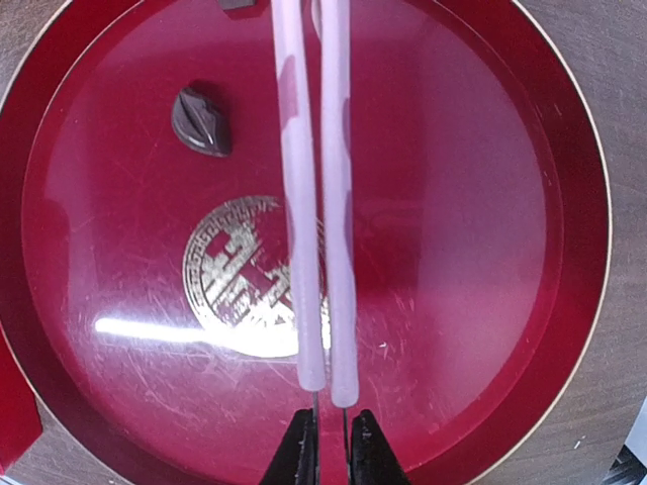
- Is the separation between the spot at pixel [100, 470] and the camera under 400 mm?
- yes
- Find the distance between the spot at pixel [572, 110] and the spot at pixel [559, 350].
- 110 mm
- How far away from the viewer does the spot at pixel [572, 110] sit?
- 108 mm
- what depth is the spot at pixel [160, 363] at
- 149 mm
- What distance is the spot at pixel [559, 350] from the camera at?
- 134 mm
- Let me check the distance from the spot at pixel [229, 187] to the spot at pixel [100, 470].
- 235 mm
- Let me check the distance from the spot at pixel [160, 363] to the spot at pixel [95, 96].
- 131 mm
